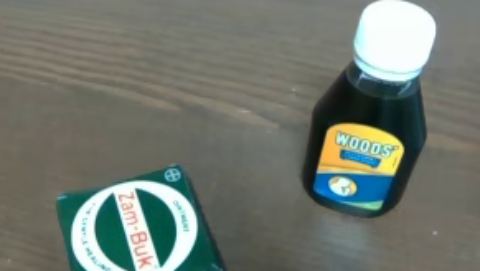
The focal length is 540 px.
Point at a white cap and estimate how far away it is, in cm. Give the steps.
Pixel: (398, 25)
Endpoints: (384, 79), (403, 3)
Apparent size = √((403 - 384)² + (79 - 3)²) = 78 px
True size ≈ 3.3 cm
Depth = focal length × true size / apparent size = 540 × 3.3 / 78 = 22.8 cm
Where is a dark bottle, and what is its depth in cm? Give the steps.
Pixel: (368, 114)
Endpoints: (327, 91), (424, 123)
Apparent size = √((424 - 327)² + (123 - 91)²) = 102 px
True size ≈ 4.6 cm
Depth = focal length × true size / apparent size = 540 × 4.6 / 102 = 24.4 cm
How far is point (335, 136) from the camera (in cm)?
24.9
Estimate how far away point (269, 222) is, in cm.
27.8
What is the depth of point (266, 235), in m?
0.272
